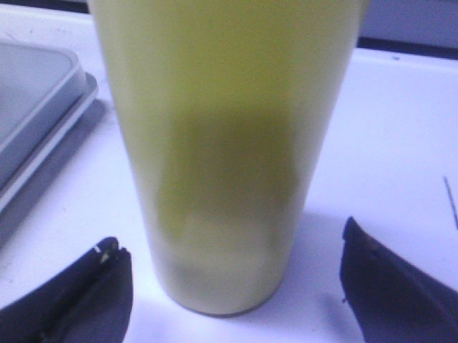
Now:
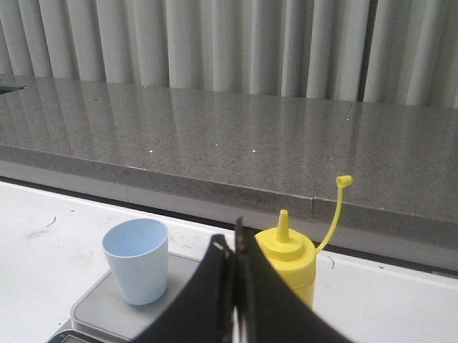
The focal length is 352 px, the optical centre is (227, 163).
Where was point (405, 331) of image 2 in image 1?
out of view
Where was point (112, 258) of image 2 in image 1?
out of view
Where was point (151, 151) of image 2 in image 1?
out of view
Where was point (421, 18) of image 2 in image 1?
out of view
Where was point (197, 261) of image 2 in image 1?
[37, 49]
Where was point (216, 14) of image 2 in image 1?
out of view
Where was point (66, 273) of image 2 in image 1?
out of view
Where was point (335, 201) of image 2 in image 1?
out of view
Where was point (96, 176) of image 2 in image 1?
out of view
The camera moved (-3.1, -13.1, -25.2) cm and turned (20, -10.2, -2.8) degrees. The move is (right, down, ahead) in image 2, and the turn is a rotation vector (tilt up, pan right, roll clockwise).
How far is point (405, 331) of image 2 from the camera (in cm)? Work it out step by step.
Match in image 1: out of view, so can't triangulate
Depth ≈ 43.2 cm
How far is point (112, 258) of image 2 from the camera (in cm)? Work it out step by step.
Match in image 1: out of view, so can't triangulate
Depth ≈ 38.5 cm
